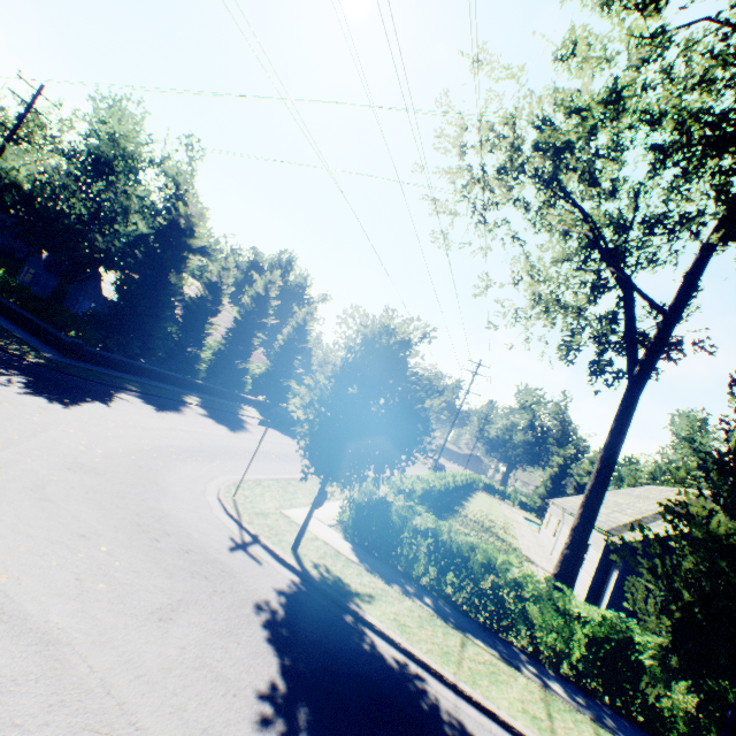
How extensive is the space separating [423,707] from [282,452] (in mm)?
14440

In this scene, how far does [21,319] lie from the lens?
64.6 feet

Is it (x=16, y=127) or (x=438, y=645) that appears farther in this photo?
(x=16, y=127)

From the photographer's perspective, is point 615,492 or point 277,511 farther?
point 615,492

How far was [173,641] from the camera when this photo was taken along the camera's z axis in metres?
4.84

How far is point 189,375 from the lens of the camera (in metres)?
24.9

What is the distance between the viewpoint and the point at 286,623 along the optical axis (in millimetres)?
6227

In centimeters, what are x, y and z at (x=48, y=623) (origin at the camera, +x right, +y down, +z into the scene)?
(-372, 298, 429)

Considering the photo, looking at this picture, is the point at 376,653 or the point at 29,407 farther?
the point at 29,407

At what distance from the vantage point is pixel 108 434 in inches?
423

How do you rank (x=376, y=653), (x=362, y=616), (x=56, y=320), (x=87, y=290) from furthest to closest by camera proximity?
(x=87, y=290) → (x=56, y=320) → (x=362, y=616) → (x=376, y=653)

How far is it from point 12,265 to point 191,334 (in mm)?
30358

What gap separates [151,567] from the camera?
238 inches

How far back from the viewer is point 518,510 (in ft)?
180

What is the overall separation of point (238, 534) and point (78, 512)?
3.15 metres

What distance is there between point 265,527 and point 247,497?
5.58 feet

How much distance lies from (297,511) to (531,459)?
240 ft

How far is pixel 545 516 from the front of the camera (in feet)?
115

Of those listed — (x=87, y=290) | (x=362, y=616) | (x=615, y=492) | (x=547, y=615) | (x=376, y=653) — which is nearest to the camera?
(x=376, y=653)

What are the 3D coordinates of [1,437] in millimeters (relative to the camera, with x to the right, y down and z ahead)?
(-7799, 1481, 7836)

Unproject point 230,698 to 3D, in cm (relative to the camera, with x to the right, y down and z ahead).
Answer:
(-165, 397, 442)

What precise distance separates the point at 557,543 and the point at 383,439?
80.6 feet

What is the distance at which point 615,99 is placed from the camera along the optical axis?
11.1m
